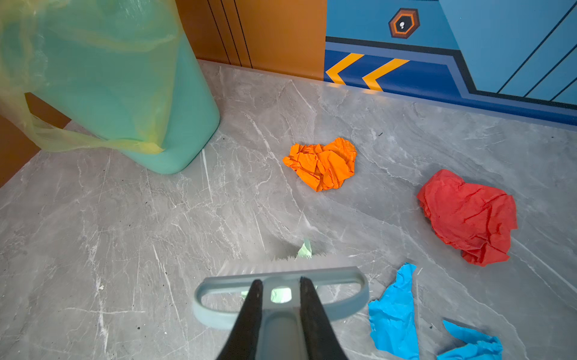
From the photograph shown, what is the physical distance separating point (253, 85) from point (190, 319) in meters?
0.448

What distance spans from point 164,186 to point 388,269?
40.1 cm

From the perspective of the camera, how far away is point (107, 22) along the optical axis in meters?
0.208

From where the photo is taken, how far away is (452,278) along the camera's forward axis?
261mm

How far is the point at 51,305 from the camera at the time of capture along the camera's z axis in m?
0.319

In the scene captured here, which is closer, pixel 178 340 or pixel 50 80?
pixel 50 80

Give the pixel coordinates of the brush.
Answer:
(343,307)

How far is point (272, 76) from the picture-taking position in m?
0.499

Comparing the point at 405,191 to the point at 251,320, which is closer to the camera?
the point at 251,320

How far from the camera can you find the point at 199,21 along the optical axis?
0.512m

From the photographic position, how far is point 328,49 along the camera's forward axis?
43.1cm

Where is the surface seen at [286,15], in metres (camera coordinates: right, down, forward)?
(0.010, -0.302, 0.414)

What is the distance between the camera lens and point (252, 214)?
339mm

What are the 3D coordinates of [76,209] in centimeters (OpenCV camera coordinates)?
(-40.2, 6.6, 39.8)

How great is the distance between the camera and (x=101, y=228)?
0.370 metres

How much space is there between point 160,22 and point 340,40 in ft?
1.042

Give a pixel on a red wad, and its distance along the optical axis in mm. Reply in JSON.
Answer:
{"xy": [468, 214], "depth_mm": 279}

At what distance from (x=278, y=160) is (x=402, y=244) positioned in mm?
233

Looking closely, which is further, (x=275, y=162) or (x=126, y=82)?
(x=275, y=162)
